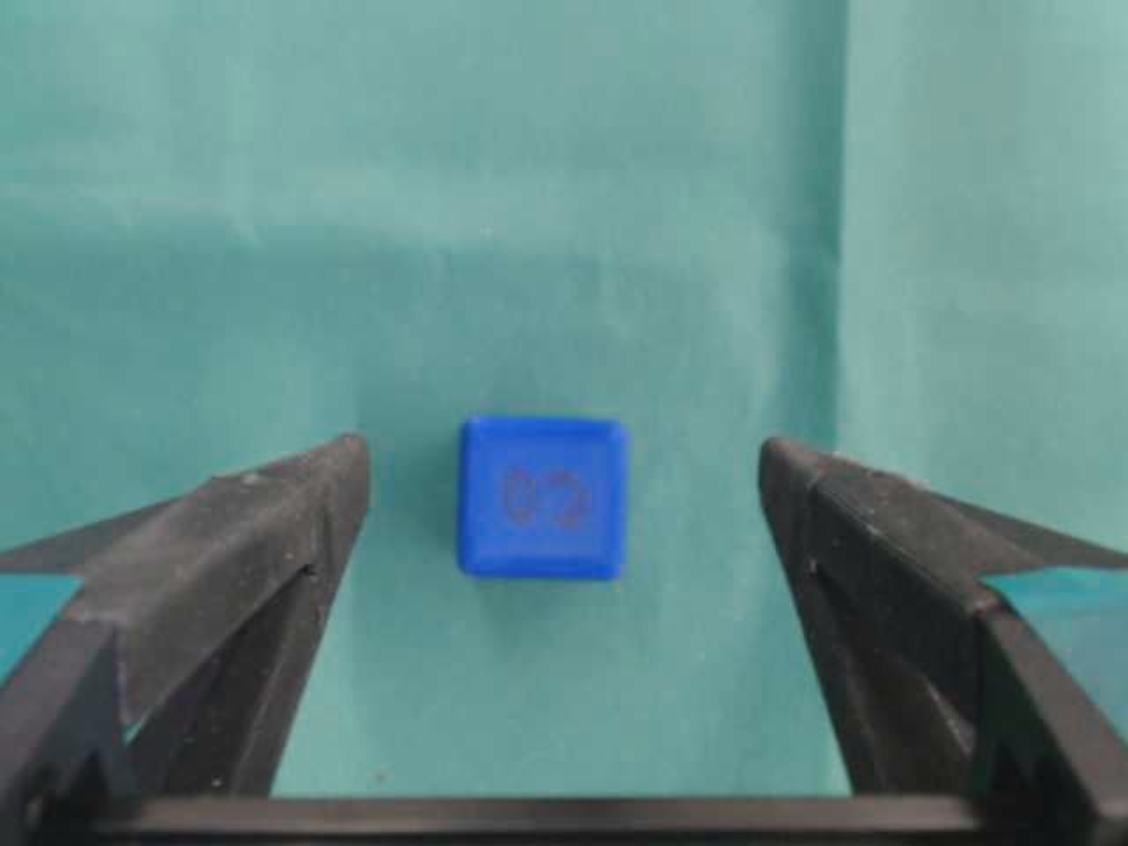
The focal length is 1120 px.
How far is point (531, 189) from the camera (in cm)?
30.6
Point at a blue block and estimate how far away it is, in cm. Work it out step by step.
Location: (541, 499)
Edges: (458, 495), (626, 500)
Apparent size = √((626 - 458)² + (500 - 495)²) = 168 px
Physical size ≈ 3.9 cm
Distance from the camera = focal length · physical size / apparent size = 1120 · 3.9 / 168 = 26.0 cm
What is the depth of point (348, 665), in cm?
29.5
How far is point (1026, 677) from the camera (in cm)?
9.0
